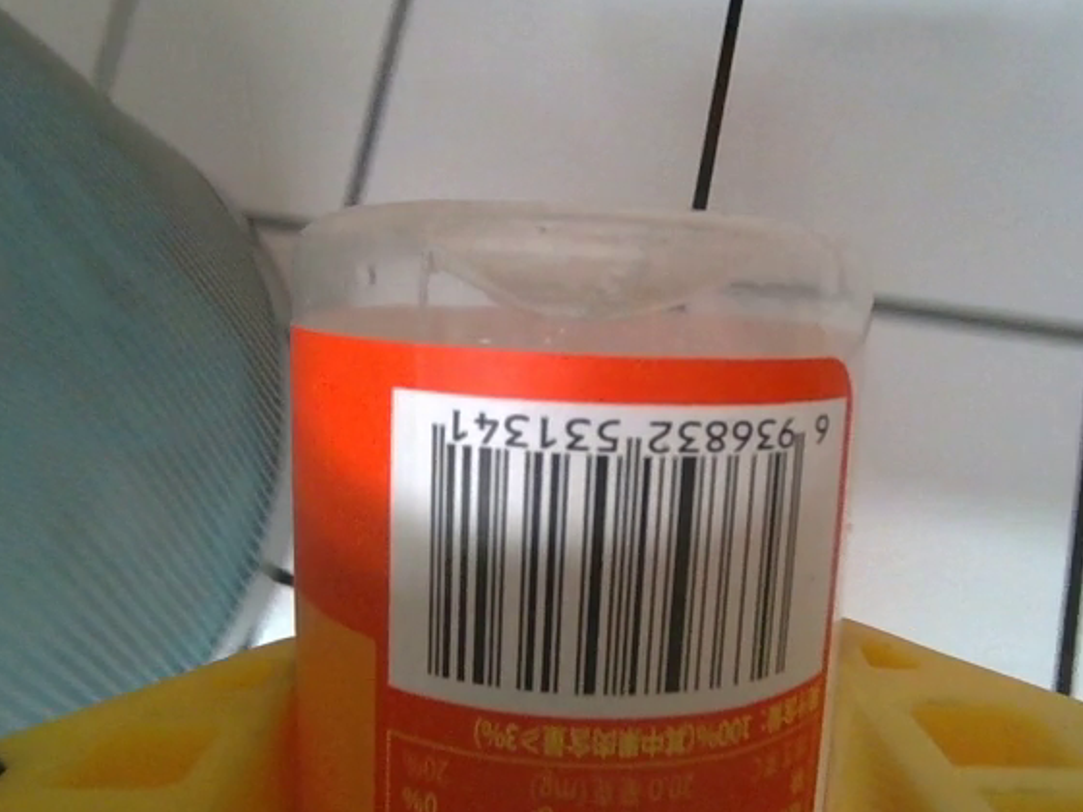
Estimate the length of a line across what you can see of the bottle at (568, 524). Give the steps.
Physical size ≈ 4.9 cm
Edges: (296, 524), (840, 524)
Apparent size = 840 − 296 = 544 px
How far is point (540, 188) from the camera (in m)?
0.214
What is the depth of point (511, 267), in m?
0.063
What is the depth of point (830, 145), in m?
0.201
